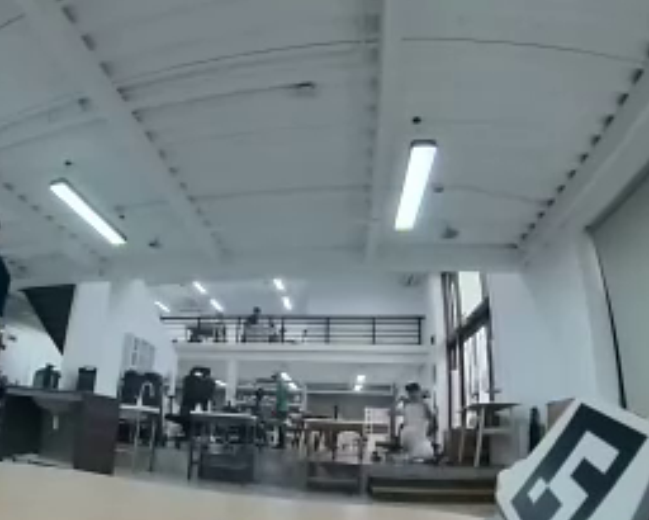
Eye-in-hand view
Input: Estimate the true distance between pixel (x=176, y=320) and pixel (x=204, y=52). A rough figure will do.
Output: 3.3 m
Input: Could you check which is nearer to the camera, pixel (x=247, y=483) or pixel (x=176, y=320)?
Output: Pixel (x=247, y=483)
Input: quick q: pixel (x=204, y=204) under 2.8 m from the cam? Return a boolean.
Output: False
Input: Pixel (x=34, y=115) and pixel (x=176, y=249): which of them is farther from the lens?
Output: Pixel (x=176, y=249)
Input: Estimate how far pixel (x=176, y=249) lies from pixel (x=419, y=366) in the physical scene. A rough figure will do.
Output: 3.5 m
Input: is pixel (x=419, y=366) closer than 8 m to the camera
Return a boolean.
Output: True
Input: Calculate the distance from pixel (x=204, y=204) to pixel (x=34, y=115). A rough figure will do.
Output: 1.9 m
